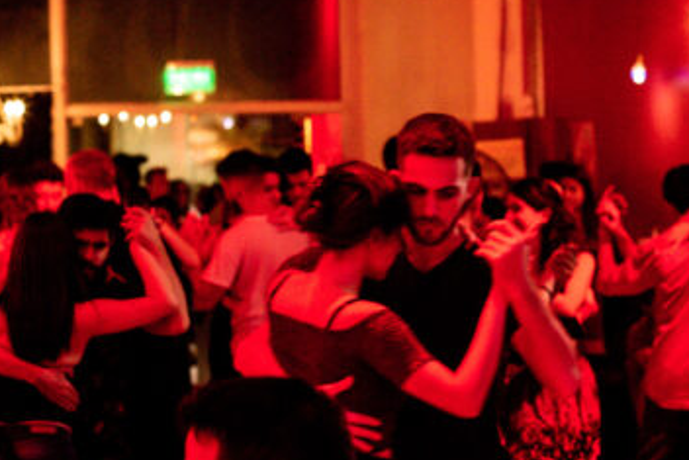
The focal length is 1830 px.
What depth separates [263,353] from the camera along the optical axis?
420cm

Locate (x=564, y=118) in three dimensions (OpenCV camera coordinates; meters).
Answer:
(1.42, -0.72, 11.93)

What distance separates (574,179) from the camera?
838 centimetres

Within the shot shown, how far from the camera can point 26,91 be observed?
42.0 ft

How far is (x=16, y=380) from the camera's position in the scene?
522 cm

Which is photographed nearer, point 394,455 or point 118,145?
point 394,455

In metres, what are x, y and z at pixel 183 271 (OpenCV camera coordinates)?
(-0.75, 0.19, 8.42)

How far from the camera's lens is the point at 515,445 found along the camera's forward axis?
657cm

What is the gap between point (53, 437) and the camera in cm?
522

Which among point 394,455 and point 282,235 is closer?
point 394,455

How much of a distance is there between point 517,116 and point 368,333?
340 inches

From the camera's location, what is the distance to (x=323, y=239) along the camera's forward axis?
3.86 meters

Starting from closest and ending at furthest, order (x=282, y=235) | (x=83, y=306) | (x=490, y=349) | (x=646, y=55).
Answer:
(x=490, y=349) < (x=83, y=306) < (x=282, y=235) < (x=646, y=55)

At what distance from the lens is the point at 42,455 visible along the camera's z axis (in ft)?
17.0

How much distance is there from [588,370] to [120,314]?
1866 millimetres

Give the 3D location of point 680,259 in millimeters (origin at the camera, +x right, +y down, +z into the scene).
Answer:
(1326, 117, 7284)

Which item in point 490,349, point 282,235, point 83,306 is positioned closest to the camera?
point 490,349

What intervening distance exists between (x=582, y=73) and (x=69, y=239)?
708 cm

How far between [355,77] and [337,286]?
9.80 m

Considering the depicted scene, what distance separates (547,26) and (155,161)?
295cm

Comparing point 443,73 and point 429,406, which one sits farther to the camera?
point 443,73

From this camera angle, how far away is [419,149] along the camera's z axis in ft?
13.0

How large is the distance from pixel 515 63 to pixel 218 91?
2305mm
